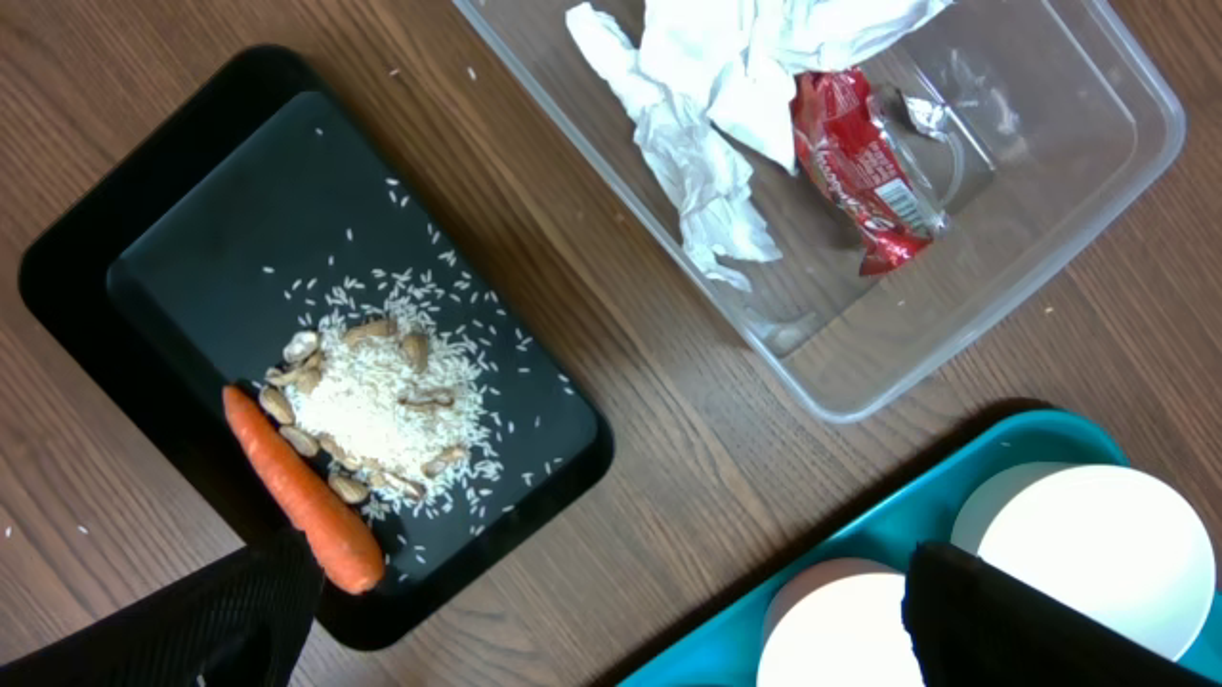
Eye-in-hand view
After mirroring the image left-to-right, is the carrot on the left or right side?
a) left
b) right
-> b
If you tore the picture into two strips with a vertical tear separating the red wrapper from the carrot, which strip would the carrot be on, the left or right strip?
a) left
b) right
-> a
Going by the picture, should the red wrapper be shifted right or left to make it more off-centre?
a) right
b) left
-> a
